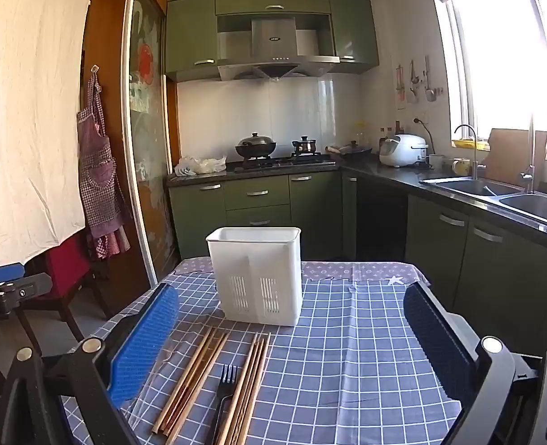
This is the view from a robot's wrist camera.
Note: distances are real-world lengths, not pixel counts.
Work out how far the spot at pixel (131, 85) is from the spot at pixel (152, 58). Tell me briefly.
Approximately 1.6 feet.
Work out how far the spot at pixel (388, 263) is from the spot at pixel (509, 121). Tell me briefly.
Best guess: 4.0 feet.
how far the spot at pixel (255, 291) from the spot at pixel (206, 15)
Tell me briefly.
Around 7.1 feet, point to point.
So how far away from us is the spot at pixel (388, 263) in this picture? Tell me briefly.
Somewhere near 2.0 feet.
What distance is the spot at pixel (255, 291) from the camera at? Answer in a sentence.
The camera is 1.4 feet from the spot at pixel (255, 291).
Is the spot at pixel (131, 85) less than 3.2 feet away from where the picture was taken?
No
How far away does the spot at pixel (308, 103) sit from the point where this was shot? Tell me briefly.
Close to 7.6 feet.
